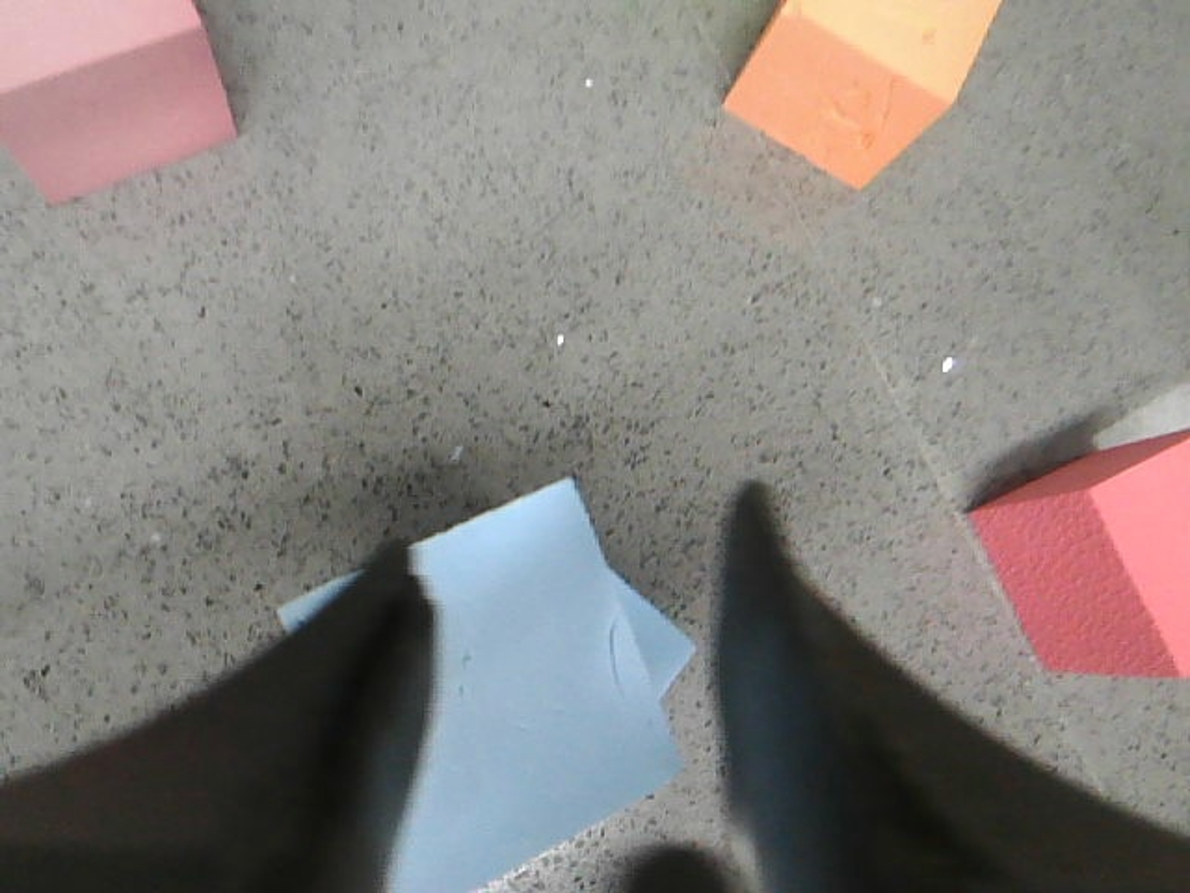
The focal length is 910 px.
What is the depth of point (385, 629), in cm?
9.9
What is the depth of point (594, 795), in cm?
16.5
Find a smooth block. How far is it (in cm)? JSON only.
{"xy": [1088, 544], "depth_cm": 27.5}
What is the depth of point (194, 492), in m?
0.27
